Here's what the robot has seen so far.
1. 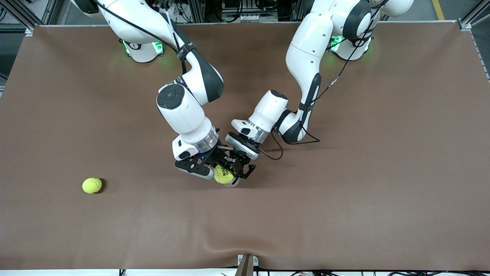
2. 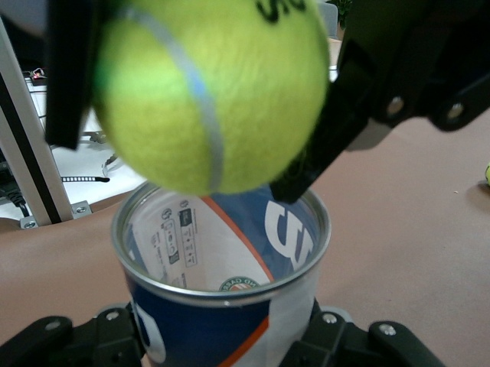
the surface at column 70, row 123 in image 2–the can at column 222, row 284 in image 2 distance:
12.5cm
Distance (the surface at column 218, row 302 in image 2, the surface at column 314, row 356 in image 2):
3.2cm
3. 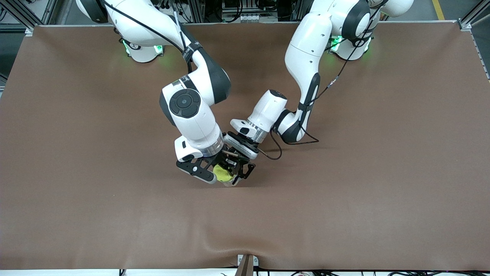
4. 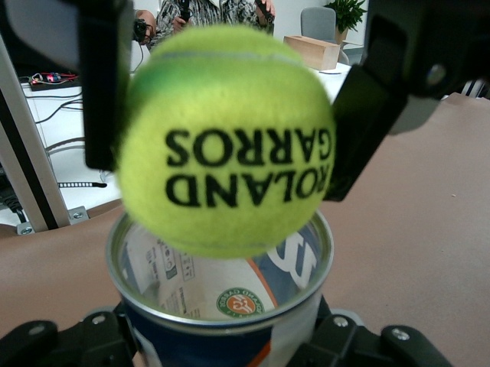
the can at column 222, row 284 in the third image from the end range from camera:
17.2cm
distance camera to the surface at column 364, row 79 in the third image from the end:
8.8cm
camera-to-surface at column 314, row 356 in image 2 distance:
8.4cm
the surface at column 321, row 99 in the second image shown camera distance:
8.7cm
